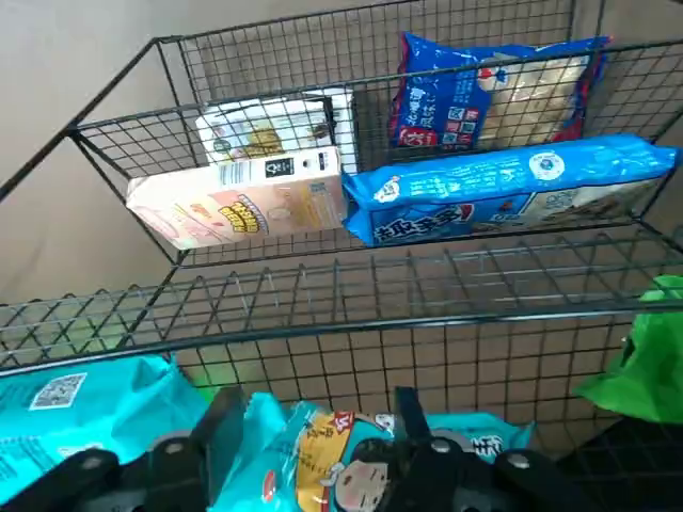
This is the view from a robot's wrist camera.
Tool tip moves 0.7 in along its heading. Still short of the teal bag seen at [114, 405] afterwards?
No
I want to know how far the green bag seen at [641, 384] is from the camera. Tell me briefly.
About 5.4 in.
Sideways adjustment for the teal bag seen at [114, 405]? Tell me briefly.
Something like 3.3 in to the left.
What three-part shift, in the hand's frame, reaches the boxed snack seen at [281, 194]? Answer in a sentence.
That's 1.4 in to the left, 3.3 in up and 6.0 in forward.
Looking at the image, is the green bag seen at [641, 384] situated on the gripper's left or right? Tell me briefly.
From what I can see, right.
Up or down, in the image from the gripper's camera, to point the fingers at the green bag seen at [641, 384]? Answer in a sentence.
That's a move up.
